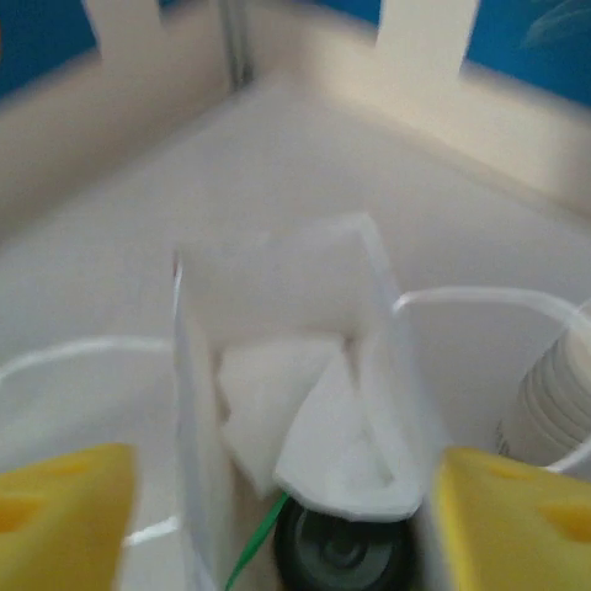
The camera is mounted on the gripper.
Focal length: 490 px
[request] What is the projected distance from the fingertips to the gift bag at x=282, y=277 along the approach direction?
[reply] 8.1 inches from the fingertips.
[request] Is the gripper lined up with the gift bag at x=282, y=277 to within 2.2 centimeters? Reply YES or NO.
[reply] NO.
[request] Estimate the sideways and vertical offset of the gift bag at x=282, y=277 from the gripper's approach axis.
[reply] Move the gripper 0.1 inches left and 2.1 inches down.
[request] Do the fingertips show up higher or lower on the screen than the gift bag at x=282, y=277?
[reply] The fingertips are lower in the frame.
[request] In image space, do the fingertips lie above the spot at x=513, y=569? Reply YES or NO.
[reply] YES.
